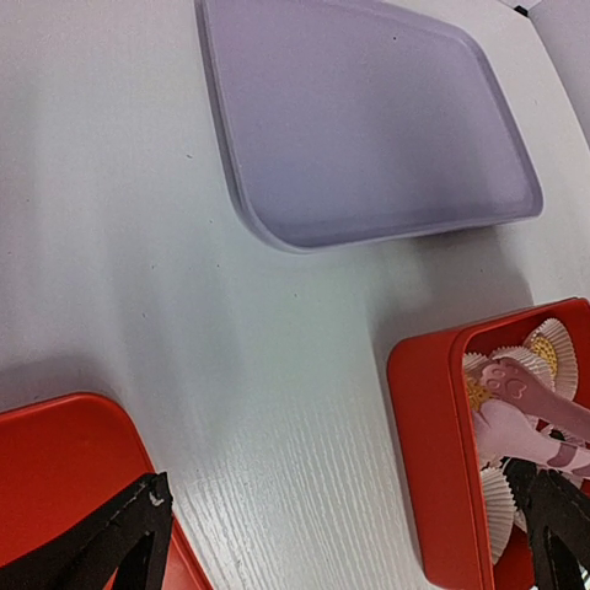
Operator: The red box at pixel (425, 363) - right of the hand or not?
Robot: yes
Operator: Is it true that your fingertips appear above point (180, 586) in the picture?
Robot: yes
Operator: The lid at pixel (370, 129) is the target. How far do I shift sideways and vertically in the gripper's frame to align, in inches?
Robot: right by 0.6, then up by 2.7
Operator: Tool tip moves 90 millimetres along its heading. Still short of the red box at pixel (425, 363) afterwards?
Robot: yes
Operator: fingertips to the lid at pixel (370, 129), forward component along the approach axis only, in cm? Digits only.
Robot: 24.2
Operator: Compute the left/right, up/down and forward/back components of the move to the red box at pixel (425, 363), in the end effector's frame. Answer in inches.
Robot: right by 1.6, then down by 1.8, then forward by 4.9
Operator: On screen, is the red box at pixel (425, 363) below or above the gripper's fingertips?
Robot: above
